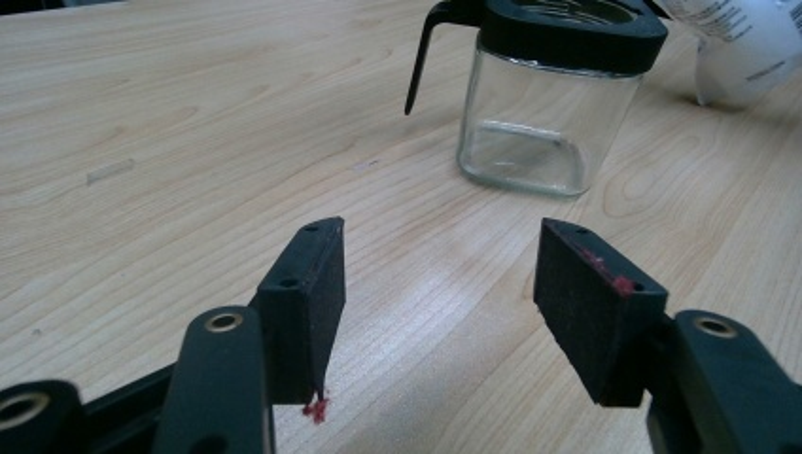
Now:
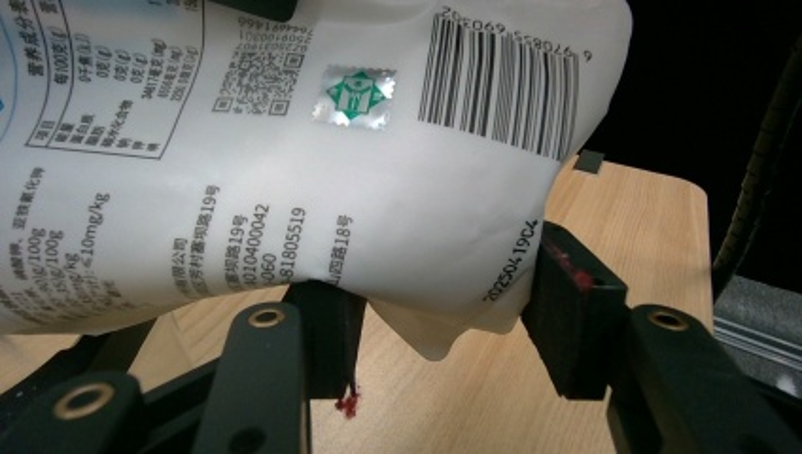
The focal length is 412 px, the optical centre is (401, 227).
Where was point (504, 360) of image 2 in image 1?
[780, 161]
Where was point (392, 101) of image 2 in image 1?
out of view
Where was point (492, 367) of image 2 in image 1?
[771, 162]
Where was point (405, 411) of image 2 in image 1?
[711, 169]
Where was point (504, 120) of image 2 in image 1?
out of view
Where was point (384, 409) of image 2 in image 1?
[694, 165]
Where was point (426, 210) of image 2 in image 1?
out of view
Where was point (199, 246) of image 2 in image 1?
out of view
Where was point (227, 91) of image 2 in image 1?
out of view
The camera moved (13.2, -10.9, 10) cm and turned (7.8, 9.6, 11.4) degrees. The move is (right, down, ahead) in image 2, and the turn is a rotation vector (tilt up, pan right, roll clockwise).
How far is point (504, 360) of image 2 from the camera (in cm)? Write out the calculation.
Match in image 1: (780, 161)
Lens distortion: small
With the camera's turn undone = (780, 161) rotated by (-7.8, -9.6, -11.4) degrees = (651, 165)
Shift in y = 165 - 360 = -195 px
Pixels from centre = 165 - 227 = -62 px
Depth = (focal length * move down - pixels from centre * move ahead) / shift = (412 * (-10.9) - (-62) * 10) / (-195) = (-4490.8 - (-620)) / (-195) = -3870.8 / (-195) = 19.9 cm
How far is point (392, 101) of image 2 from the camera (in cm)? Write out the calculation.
Match in image 1: out of view, so can't triangulate
Estimated depth ~ 7.0 cm
